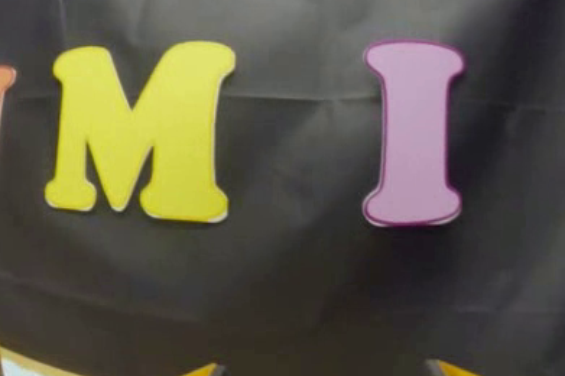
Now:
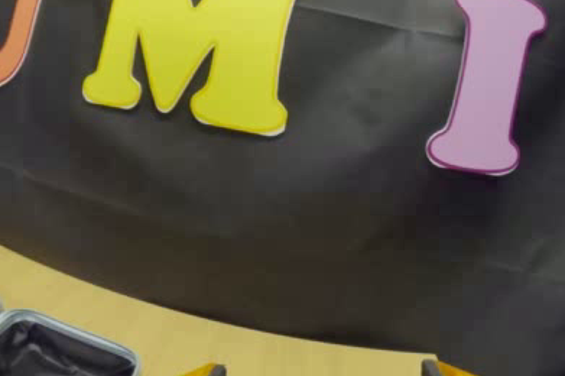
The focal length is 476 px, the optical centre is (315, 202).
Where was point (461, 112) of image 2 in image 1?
[391, 169]
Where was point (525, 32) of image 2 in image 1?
[443, 78]
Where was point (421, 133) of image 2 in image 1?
[355, 197]
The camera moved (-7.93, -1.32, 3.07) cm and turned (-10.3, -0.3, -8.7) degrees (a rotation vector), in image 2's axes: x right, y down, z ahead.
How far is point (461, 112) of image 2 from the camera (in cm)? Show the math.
In image 1: (391, 169)
Lens distortion: too large to triangulate
Depth by eye ≈ 72.0 cm
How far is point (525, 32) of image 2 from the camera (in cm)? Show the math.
In image 1: (443, 78)
Lens distortion: too large to triangulate
Depth by eye ≈ 67.8 cm
